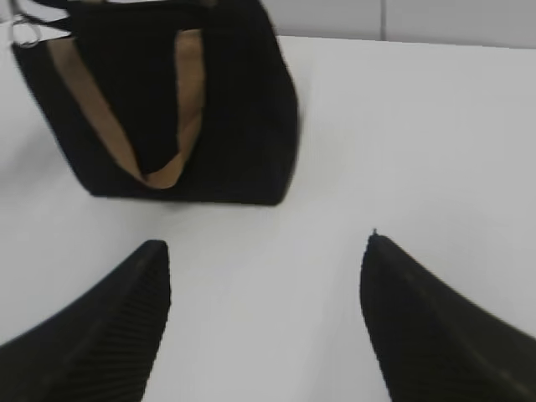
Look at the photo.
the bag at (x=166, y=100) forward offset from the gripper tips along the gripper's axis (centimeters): 29.5
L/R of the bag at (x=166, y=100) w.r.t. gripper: left
